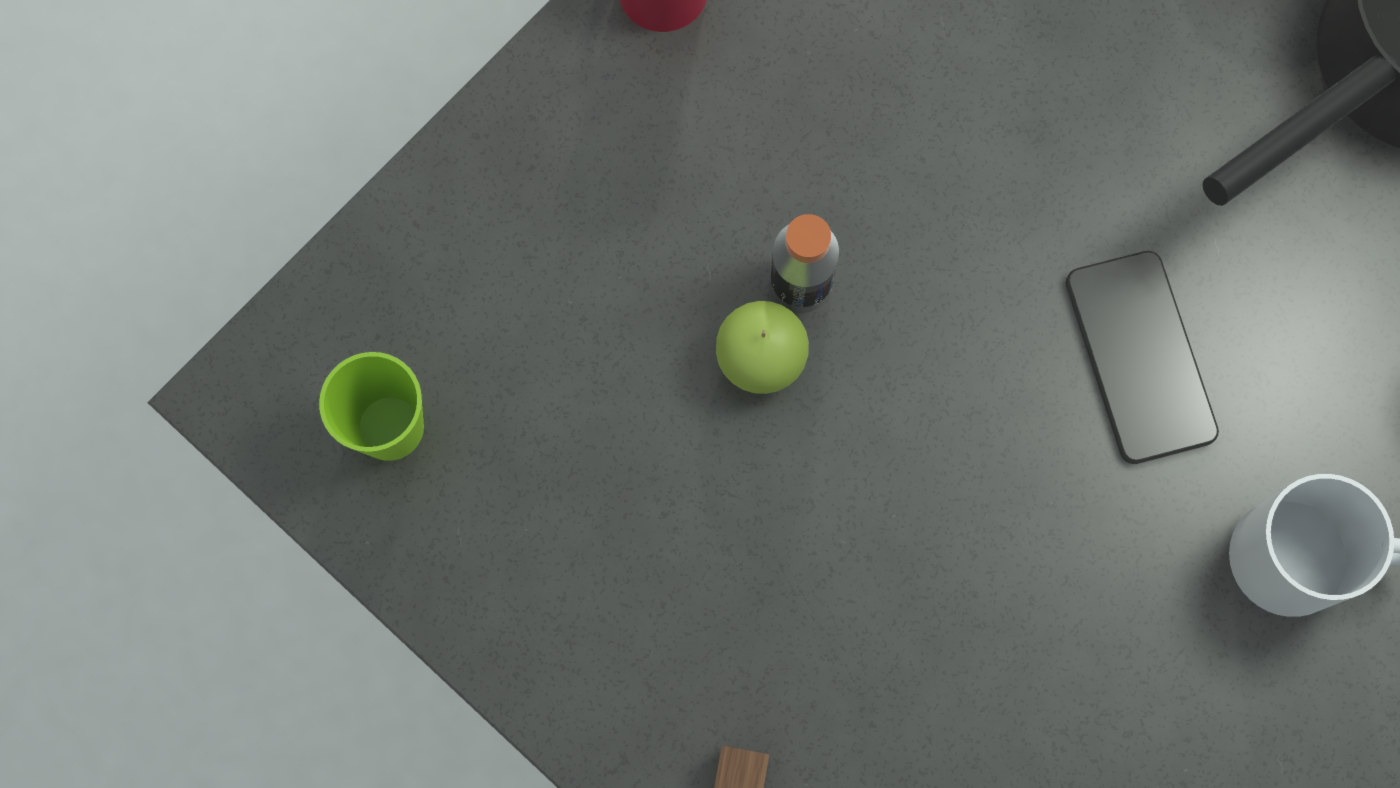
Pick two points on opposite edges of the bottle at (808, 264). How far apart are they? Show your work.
Actual size ≈ 4.3 cm
Edge pixels: (772, 257), (835, 269)
Size in pixels = sqrt((835 - 772)^2 + (269 - 257)^2) = 64 px
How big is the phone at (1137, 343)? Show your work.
Actual size ≈ 14.6 cm
Edge pixels: (1110, 260), (1173, 453)
Size in pixels = sqrt((1173 - 1110)^2 + (453 - 260)^2) = 203 px
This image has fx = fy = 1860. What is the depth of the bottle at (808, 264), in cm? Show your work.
Depth = focal length * actual size / size in pixels = 1860 * 4.3 / 64 = 125.0 cm
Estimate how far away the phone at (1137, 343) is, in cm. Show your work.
Depth = focal length * actual size / size in pixels = 1860 * 14.6 / 203 = 133.8 cm
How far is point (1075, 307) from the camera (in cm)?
133.0
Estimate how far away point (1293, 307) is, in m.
1.336
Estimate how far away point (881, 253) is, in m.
1.348
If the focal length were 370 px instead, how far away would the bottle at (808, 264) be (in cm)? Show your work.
Depth = focal length * actual size / size in pixels = 370 * 4.3 / 64 = 24.9 cm
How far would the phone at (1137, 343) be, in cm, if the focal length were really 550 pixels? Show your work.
Depth = focal length * actual size / size in pixels = 550 * 14.6 / 203 = 39.6 cm
